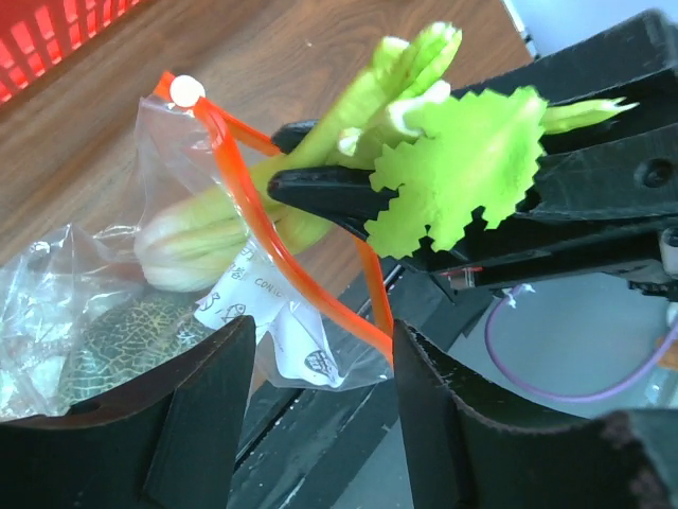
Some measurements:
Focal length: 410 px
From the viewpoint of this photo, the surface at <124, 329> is 258 mm away.
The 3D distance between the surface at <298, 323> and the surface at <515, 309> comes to 408 mm.
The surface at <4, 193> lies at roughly 295 mm from the camera.
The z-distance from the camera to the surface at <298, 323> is 223 mm.
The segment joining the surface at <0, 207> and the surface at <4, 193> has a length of 10 mm.
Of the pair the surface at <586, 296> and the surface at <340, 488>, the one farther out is the surface at <586, 296>.
